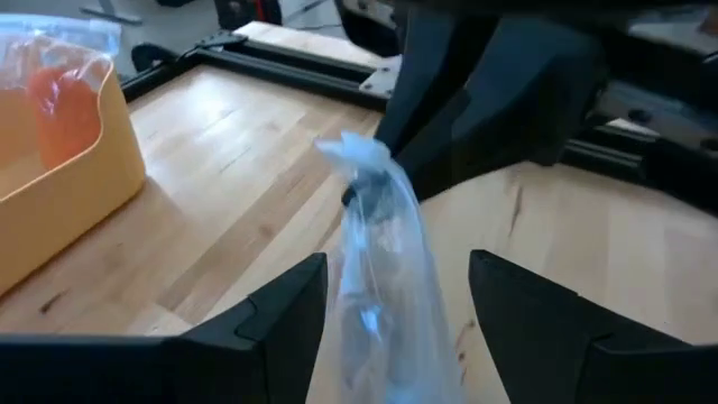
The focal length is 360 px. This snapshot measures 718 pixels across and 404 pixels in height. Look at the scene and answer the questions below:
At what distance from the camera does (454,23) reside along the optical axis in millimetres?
117

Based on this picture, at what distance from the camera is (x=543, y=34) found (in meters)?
0.103

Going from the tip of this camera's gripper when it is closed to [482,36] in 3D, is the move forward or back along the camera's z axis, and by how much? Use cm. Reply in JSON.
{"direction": "forward", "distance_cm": 2.0}

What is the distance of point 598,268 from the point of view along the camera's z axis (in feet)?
0.998

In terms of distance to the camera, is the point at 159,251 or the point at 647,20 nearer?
the point at 647,20

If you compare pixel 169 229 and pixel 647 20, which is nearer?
pixel 647 20

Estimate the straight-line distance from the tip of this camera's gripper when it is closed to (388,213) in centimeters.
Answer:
1.7

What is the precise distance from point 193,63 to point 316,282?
59.0 centimetres

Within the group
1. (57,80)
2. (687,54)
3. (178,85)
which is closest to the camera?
(687,54)

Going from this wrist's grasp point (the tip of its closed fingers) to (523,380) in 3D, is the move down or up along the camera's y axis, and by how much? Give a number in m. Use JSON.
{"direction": "down", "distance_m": 0.018}

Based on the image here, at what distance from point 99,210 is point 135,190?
0.039 meters

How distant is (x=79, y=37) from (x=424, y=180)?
352 millimetres

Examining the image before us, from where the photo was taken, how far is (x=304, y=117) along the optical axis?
46.8cm

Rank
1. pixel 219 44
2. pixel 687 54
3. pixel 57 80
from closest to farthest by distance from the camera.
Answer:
pixel 687 54
pixel 57 80
pixel 219 44

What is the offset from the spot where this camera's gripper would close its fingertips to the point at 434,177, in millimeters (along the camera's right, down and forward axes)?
(14, -28, 11)

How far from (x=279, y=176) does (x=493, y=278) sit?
32.4 centimetres

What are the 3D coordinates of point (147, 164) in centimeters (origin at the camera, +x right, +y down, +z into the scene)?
(-23.6, -4.5, 39.9)

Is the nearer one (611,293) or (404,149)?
(404,149)

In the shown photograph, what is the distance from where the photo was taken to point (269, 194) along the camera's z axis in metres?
0.366

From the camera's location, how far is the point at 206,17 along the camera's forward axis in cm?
298.2

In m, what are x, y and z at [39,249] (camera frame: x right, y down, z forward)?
(-0.259, 0.036, 0.290)

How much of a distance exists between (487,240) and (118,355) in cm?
32.1

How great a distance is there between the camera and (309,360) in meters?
0.085

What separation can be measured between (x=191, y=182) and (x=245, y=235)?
10.2 centimetres

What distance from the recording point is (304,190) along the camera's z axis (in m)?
0.371

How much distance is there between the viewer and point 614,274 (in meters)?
0.301

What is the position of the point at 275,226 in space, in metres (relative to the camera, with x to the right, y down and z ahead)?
(-0.079, 0.020, 0.336)
